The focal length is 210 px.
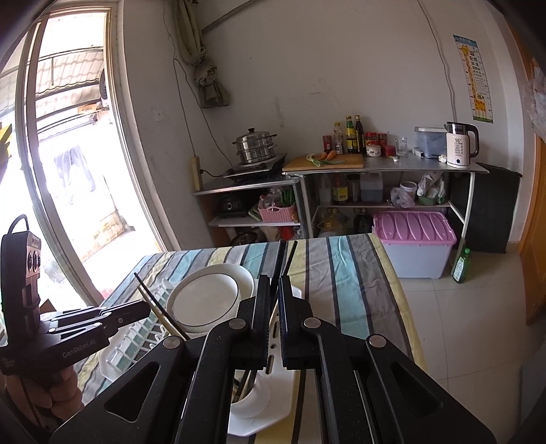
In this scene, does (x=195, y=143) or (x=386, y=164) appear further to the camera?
(x=195, y=143)

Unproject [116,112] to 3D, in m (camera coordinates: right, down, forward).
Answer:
(-0.911, -0.688, 0.840)

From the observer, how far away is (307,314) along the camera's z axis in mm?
89

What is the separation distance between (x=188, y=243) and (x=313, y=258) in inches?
43.45

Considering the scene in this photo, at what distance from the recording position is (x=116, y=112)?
2.770 feet

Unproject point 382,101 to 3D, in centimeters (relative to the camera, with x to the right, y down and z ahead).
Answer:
(72.7, -83.7, 105.4)

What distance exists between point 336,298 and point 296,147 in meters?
1.306

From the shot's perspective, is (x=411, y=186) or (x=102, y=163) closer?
(x=411, y=186)

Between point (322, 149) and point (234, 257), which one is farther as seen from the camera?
point (322, 149)

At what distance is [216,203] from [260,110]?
771mm

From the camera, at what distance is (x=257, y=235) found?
1.628 metres

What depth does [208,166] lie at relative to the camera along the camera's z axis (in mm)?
1452

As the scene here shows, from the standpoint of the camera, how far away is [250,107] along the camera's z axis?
1.393 metres

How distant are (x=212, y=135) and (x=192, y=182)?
0.500 meters

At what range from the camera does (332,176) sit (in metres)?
1.321

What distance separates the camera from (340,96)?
1147 millimetres

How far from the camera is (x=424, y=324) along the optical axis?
0.806 m

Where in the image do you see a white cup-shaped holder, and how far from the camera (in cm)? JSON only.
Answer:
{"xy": [253, 400], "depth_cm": 16.9}
